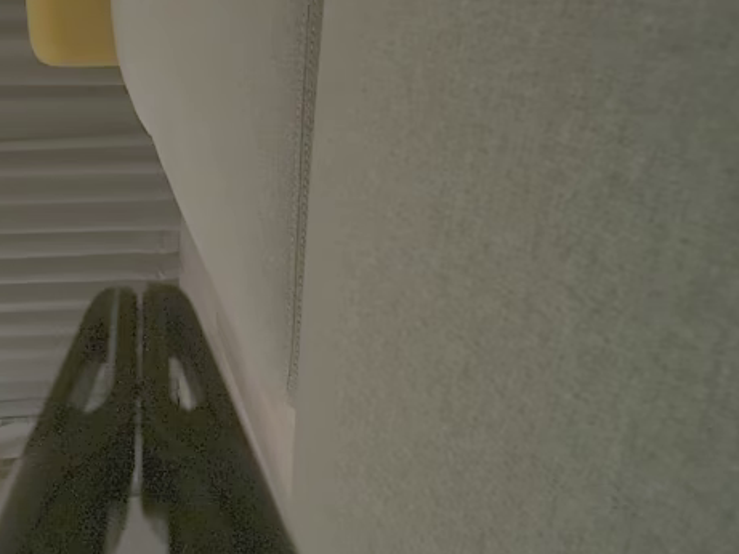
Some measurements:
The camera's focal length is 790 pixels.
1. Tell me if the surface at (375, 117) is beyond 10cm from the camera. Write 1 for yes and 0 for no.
1
